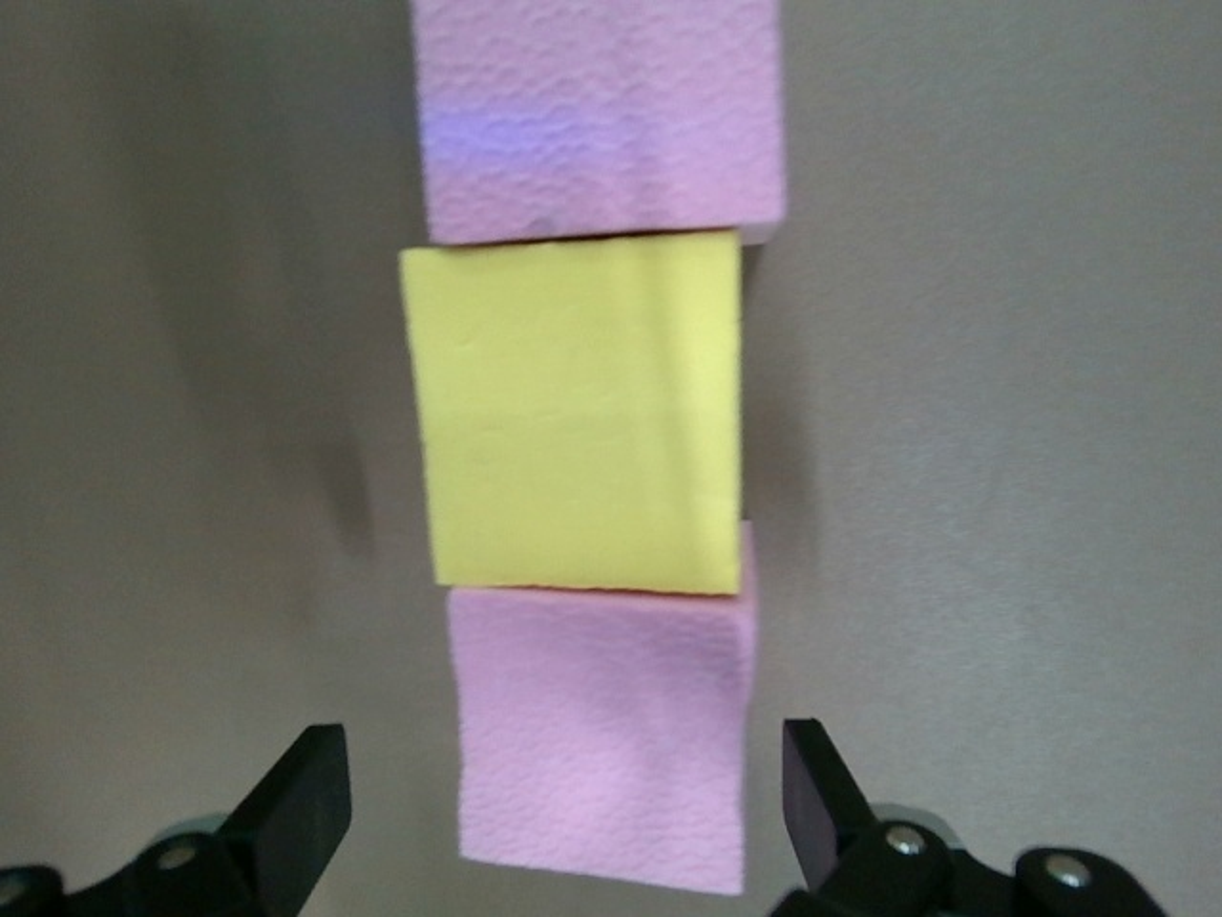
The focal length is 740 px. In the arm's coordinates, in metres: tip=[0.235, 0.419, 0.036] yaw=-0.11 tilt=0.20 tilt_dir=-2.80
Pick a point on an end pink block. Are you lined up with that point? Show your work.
End pink block: at (602, 755)
Where the gripper would land: (566, 730)
Gap right in the image: about 0.011 m
Gap up in the image: about 0.007 m (measured parallel to the ground, though from here the point appears below the landing spot)
Image right, in the arm's axes = (cos(yaw), sin(yaw)) = (cos(-0.11), sin(-0.11)) = (0.994, -0.110)
Image up, in the arm's axes = (-sin(yaw), cos(yaw)) = (0.110, 0.994)
Move = gap right * image right + gap up * image up = 0.011 * (0.994, -0.110) + 0.007 * (0.110, 0.994) = (0.012, 0.006) m
Target = tip + move = (0.235, 0.419) + (0.012, 0.006) = (0.247, 0.425) m
Length of the move = sqrt(0.012^2 + 0.006^2) = 0.013 m
Lined up (within 0.02 m)? 0.013 < 0.02, so yes
